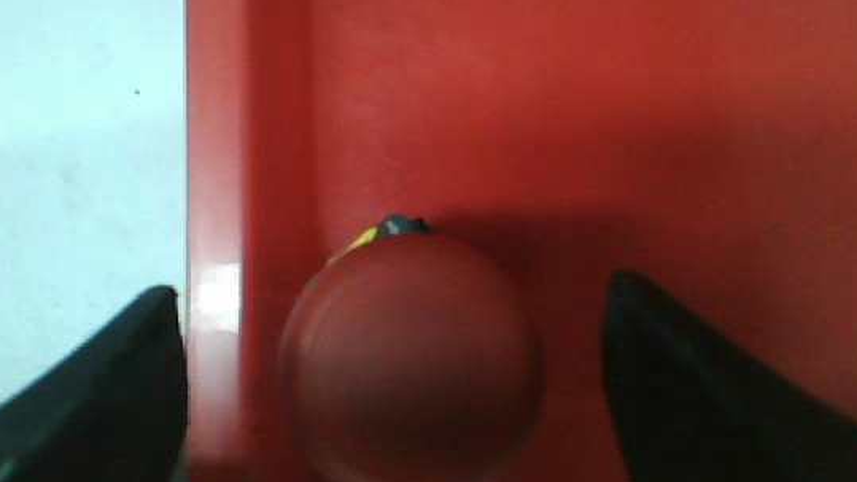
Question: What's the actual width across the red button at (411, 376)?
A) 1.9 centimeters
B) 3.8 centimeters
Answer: B

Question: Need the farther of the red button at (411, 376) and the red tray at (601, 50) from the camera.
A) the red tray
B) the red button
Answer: A

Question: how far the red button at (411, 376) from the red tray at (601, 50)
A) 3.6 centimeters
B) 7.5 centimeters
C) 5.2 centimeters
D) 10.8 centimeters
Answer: D

